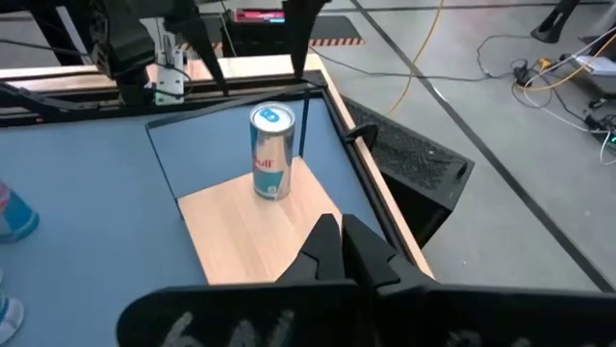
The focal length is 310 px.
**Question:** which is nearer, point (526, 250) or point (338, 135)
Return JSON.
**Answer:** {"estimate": "point (338, 135)"}

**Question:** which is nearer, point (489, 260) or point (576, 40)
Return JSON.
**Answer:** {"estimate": "point (489, 260)"}

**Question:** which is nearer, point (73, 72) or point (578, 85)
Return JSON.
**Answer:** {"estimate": "point (73, 72)"}

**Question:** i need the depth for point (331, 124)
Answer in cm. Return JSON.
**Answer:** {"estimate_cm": 63}

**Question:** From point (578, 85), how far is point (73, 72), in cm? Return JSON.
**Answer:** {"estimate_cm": 326}

